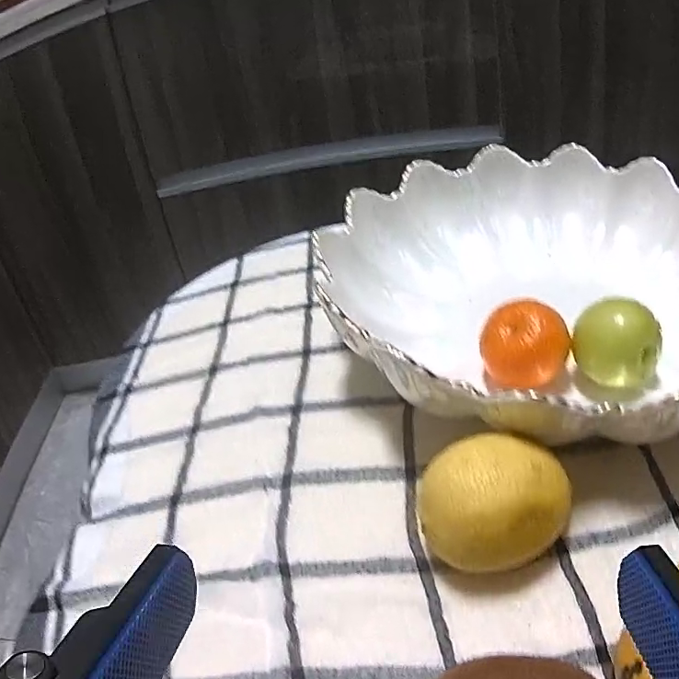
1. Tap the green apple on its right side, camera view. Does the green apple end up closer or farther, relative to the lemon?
closer
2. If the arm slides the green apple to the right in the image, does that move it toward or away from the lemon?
away from
